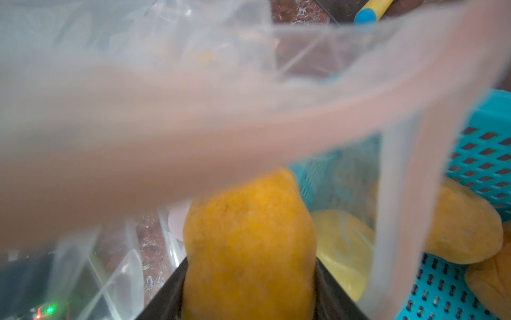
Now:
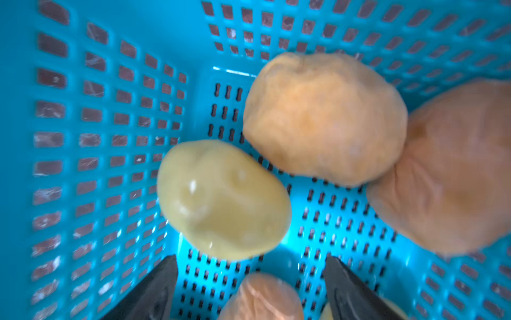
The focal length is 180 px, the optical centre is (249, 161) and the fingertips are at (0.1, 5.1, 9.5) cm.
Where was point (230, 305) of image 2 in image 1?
out of view
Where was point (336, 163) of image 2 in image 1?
[454, 241]
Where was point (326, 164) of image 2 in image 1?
[446, 241]
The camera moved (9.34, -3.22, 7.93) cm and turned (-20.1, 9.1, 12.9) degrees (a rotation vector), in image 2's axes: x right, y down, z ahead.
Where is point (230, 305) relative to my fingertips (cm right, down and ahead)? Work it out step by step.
Match in image 1: out of view, so can't triangulate
Depth by eye ≈ 13.8 cm
Right of the camera ≈ -1.5 cm
Down from the camera ≈ 10.3 cm
From the fingertips = (right, down, depth) − fingertips = (-1.5, 10.3, 13.8) − (0.1, 5.1, 9.5) = (-1.6, 5.2, 4.3) cm
Between the fingers? no
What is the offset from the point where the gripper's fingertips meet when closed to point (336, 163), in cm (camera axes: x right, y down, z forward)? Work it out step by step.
Match in image 1: (454, 241)
Lens distortion: small
Corrected for the turn = (454, 241) rotated by (20.1, -9.1, -12.9) degrees = (395, 132)
Parallax in x = 395 − 336 = 59 px
Pixels from centre = 395 − 249 = 146 px
Depth = (focal length × move right − pixels from centre × move ahead) / parallax = (180 × 9.34 − 146 × 7.93) / 59 = (1681.2 − 1157.78) / 59 = 523.42 / 59 = 8.9 cm
Right of the camera = (x − centre x) × depth / focal length = (336 − 249) × 8.9 / 180 = 4.3 cm
Down from the camera = (y − centre y) × depth / focal length = (163 − 161) × 8.9 / 180 = 0.1 cm
From the fingertips = (right, down, depth) − fingertips = (4.3, 0.1, 8.9) − (0.1, 5.1, 9.5) = (4.2, -5.0, -0.6) cm
Between the fingers? no
